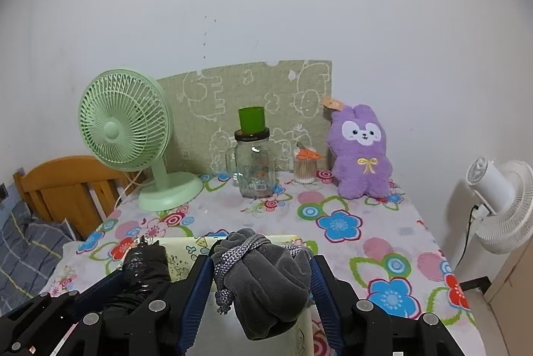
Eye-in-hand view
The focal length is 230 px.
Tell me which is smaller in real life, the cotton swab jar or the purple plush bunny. the cotton swab jar
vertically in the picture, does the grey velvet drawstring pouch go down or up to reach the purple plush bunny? up
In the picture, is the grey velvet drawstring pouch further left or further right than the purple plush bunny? left
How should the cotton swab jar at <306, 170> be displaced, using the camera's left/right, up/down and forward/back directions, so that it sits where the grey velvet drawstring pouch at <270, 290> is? left by 9.9 centimetres; down by 11.1 centimetres; back by 41.8 centimetres
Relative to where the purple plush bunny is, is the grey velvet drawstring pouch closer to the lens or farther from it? closer
